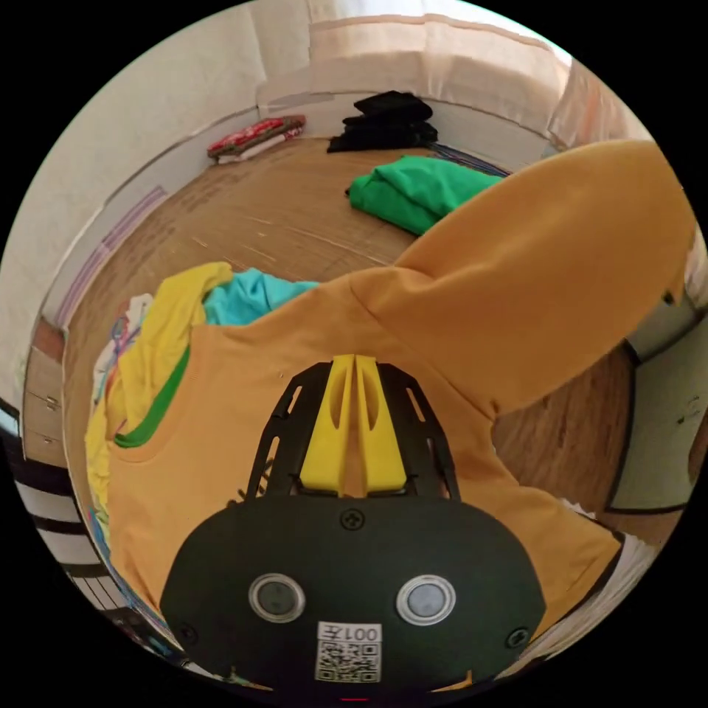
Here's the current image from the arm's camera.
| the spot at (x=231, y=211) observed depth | 49 centimeters |
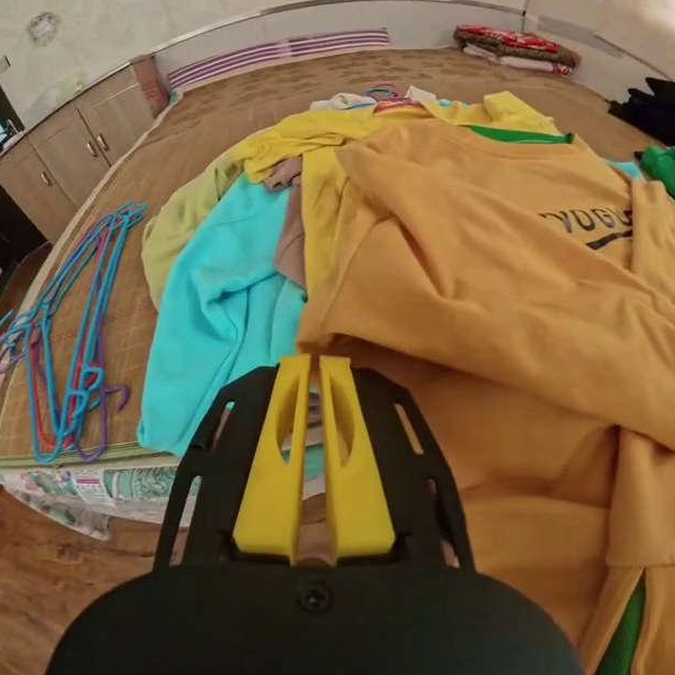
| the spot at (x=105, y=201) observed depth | 60 centimeters |
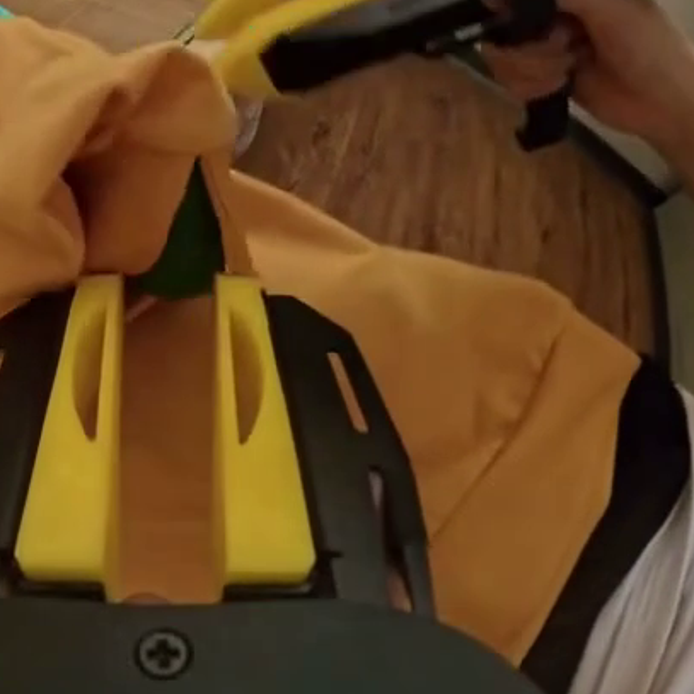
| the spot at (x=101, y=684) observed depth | 4 centimeters |
